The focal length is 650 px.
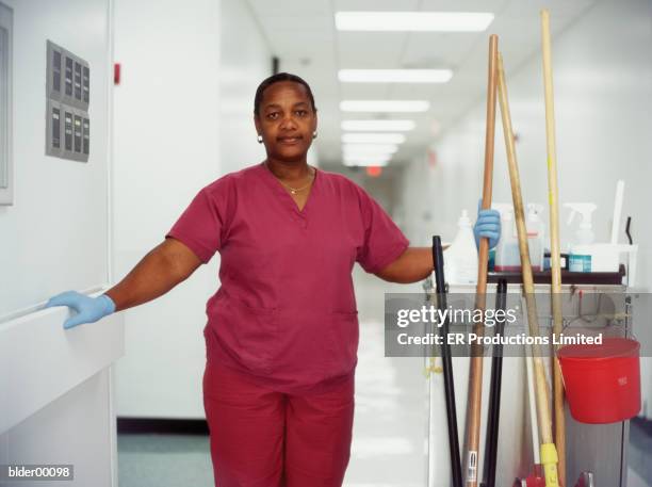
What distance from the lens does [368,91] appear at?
6750mm

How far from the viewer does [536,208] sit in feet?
6.50

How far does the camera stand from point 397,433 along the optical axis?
316 cm

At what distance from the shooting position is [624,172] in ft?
12.1

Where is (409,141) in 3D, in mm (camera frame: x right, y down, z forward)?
(1452, -1775, 11250)

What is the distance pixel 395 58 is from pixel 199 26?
262cm

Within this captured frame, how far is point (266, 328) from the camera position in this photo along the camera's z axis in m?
1.56

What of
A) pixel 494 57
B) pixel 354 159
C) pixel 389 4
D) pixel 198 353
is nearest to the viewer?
pixel 494 57

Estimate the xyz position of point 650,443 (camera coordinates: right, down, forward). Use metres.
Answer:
(1.60, 0.99, 3.19)

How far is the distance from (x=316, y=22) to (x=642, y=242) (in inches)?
96.1

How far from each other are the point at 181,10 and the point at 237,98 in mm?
574

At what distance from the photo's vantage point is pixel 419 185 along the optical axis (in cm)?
1434

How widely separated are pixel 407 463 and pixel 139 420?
4.29 ft

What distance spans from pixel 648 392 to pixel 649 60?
68.3 inches

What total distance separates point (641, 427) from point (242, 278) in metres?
2.75

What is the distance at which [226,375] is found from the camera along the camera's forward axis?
1.59 metres

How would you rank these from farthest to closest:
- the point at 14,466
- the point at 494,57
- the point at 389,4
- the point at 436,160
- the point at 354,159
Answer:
the point at 354,159 → the point at 436,160 → the point at 389,4 → the point at 494,57 → the point at 14,466

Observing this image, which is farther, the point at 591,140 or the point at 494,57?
the point at 591,140

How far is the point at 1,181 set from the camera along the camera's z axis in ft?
4.05

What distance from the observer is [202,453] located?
9.59ft

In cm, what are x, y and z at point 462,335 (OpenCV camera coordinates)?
(40, 26, 187)

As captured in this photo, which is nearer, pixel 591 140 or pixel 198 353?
pixel 198 353

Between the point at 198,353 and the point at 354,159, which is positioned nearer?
the point at 198,353
